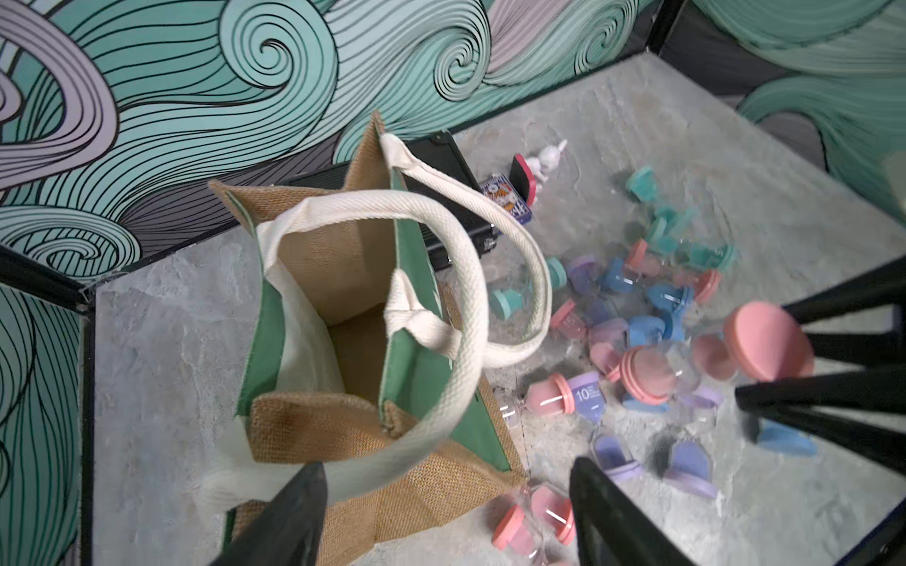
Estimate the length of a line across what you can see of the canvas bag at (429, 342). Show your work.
Real size ≈ 16.4 cm
Endpoints: (254, 335), (536, 347)
Size in pixels = √((536 − 254)² + (347 − 335)²) = 282 px
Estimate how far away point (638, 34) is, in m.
0.70
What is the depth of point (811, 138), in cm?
56.2
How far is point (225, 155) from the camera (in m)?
0.48
